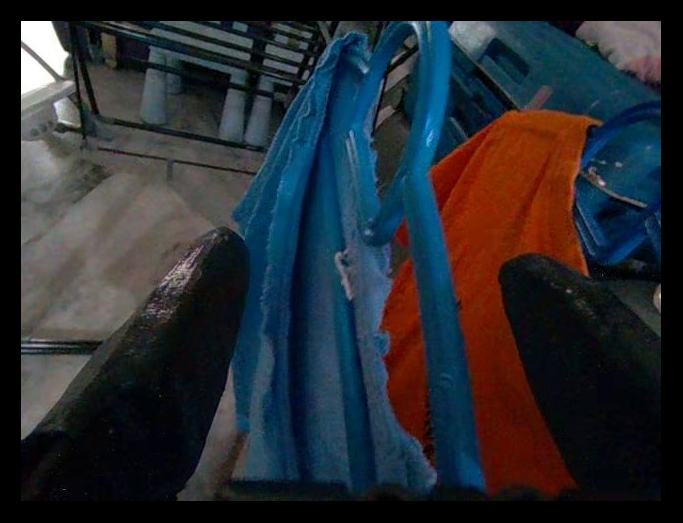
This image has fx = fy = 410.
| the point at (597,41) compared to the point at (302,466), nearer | the point at (302,466) |
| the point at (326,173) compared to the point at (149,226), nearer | the point at (326,173) |
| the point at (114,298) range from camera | 84.7 cm |
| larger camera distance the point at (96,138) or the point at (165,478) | the point at (96,138) |
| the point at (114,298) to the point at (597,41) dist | 99.5 cm |
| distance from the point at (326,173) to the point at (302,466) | 10.1 cm |
